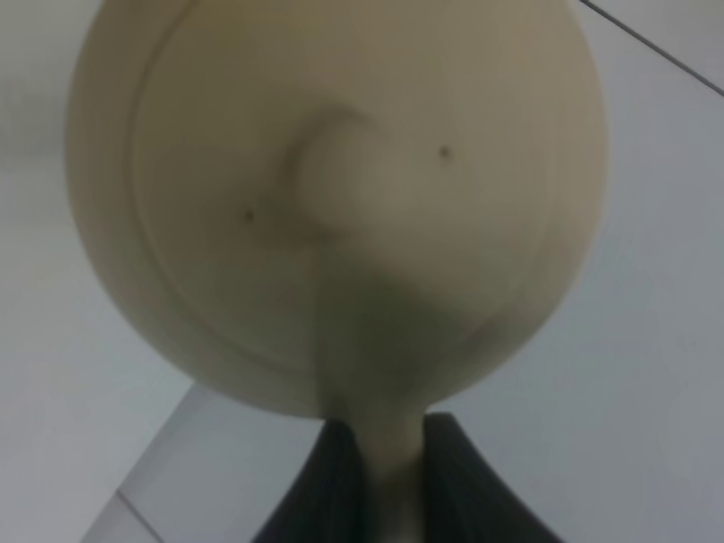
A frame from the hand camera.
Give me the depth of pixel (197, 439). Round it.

0.47 metres or so.

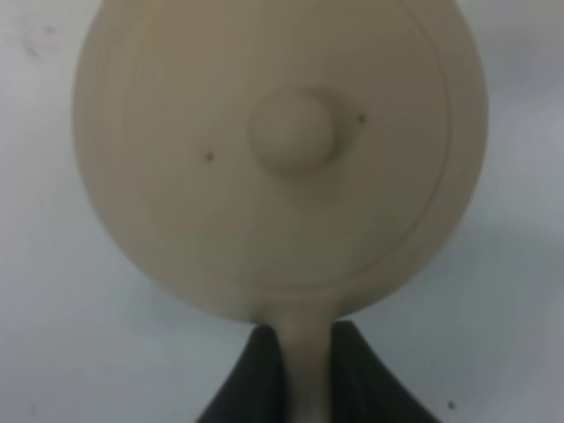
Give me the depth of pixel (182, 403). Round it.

0.19 metres or so.

